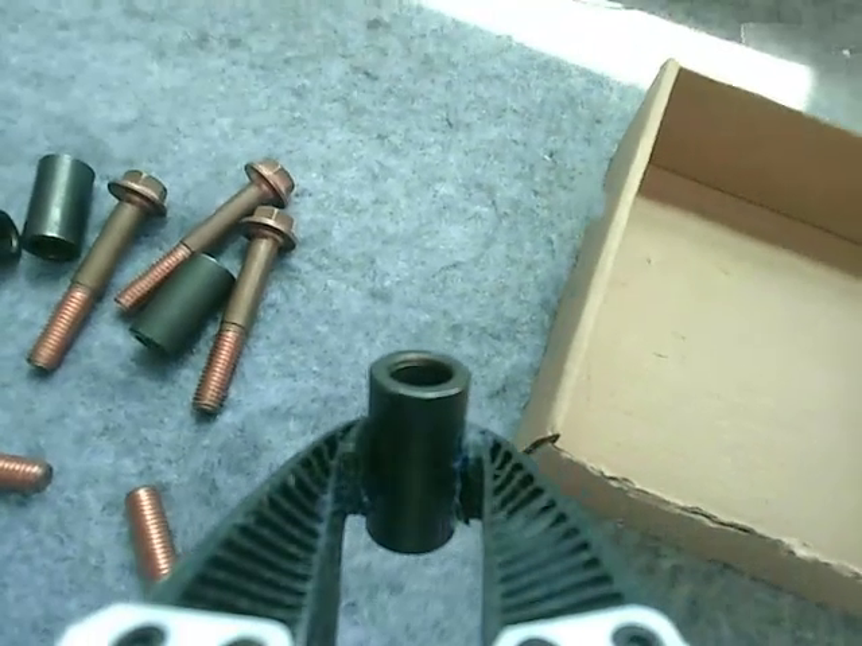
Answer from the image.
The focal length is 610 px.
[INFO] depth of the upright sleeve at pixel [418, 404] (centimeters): 10
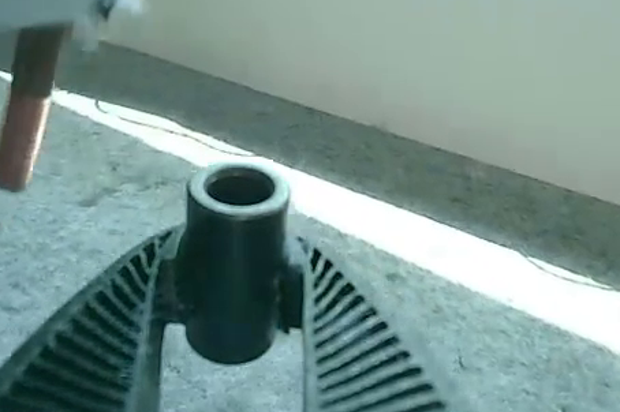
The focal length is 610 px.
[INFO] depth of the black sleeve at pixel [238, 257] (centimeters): 10
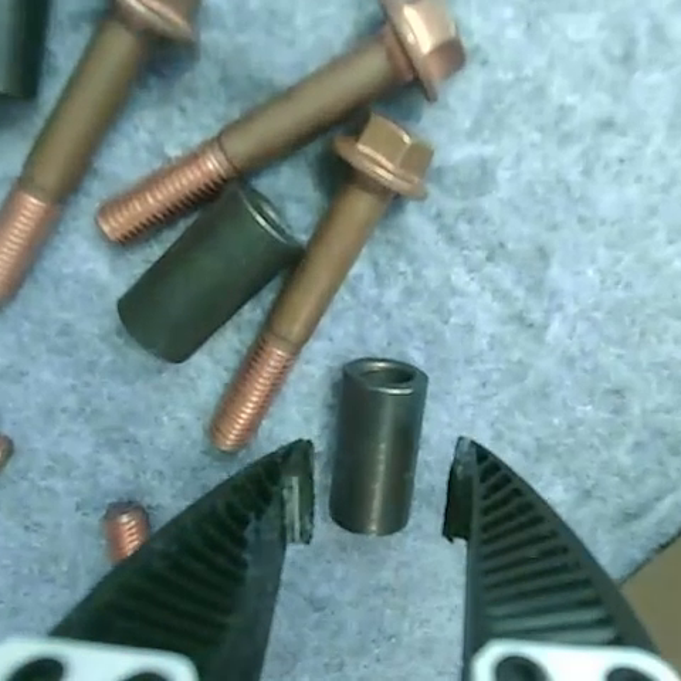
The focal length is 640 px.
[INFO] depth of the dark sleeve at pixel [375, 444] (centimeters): 13
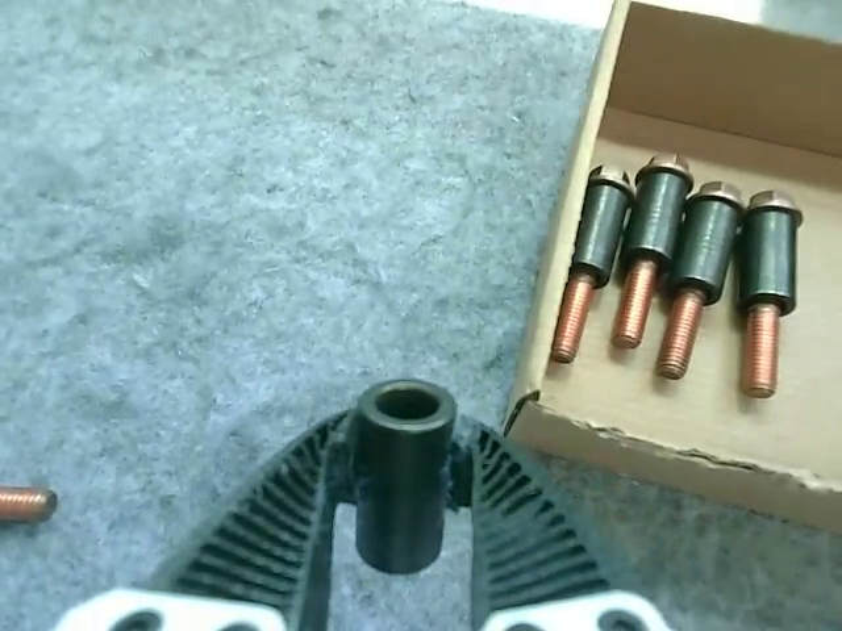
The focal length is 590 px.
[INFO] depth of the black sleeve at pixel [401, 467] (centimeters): 11
